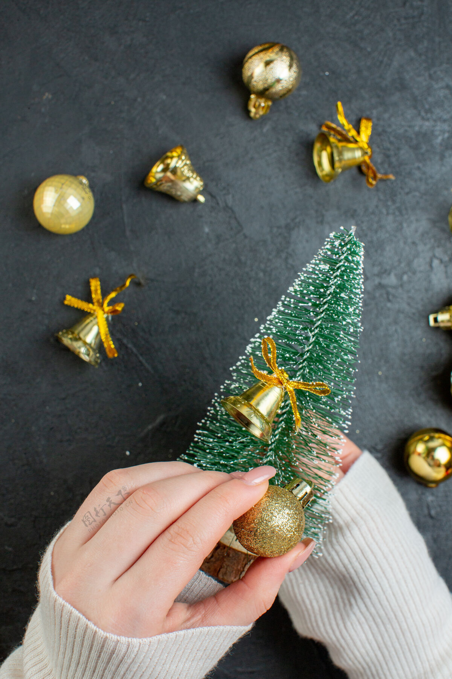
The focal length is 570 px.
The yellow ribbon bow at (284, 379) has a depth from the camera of 10.0 inches.
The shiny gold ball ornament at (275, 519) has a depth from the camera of 9.3 inches.
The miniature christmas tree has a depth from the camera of 10.7 inches.
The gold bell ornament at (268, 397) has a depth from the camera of 9.8 inches.
